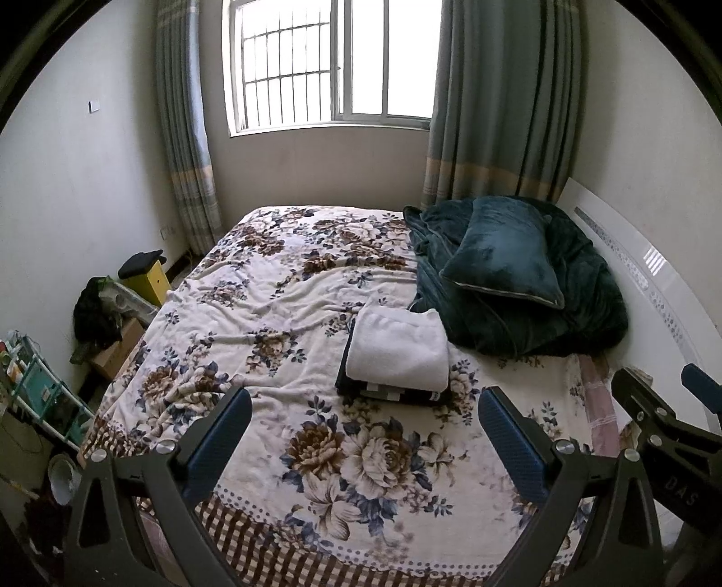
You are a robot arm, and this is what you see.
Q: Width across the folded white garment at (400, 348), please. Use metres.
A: 0.242
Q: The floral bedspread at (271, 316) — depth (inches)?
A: 35.3
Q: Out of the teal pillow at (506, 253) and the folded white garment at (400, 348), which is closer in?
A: folded white garment
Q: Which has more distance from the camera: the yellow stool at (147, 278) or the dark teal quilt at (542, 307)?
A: yellow stool
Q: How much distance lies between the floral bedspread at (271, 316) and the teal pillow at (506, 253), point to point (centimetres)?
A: 79.2
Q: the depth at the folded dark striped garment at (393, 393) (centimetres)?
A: 65.9
